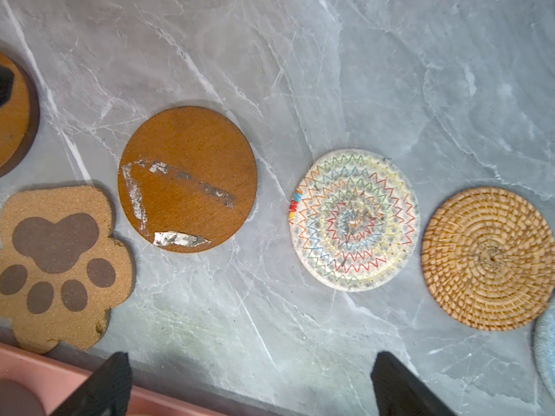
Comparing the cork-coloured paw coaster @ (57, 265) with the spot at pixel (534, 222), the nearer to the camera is the cork-coloured paw coaster @ (57, 265).
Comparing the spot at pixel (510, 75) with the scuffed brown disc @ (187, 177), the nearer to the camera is the scuffed brown disc @ (187, 177).
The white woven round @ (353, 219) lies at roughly 22 centimetres from the camera.
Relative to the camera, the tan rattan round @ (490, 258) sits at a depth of 23 centimetres.
